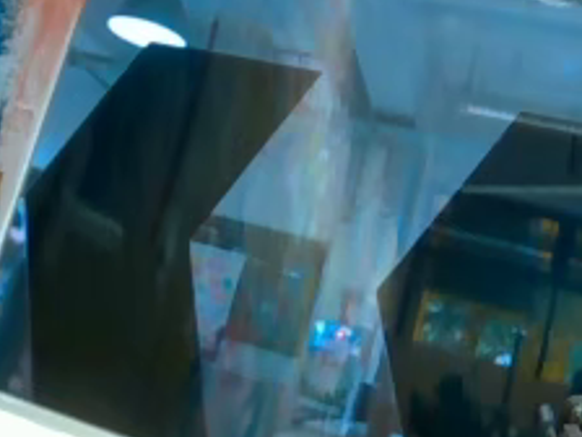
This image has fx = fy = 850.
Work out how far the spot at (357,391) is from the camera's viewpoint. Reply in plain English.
From the lens, the spot at (357,391) is about 83.5 centimetres away.

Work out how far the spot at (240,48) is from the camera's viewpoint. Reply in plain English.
From the lens, the spot at (240,48) is about 91.8 centimetres away.

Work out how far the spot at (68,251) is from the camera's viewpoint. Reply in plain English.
From the lens, the spot at (68,251) is about 91.0 centimetres away.

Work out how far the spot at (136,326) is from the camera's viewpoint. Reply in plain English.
From the lens, the spot at (136,326) is about 88.2 centimetres away.

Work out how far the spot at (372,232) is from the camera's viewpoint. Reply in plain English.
From the lens, the spot at (372,232) is about 85.8 centimetres away.

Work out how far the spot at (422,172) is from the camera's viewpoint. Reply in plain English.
From the lens, the spot at (422,172) is about 86.1 centimetres away.

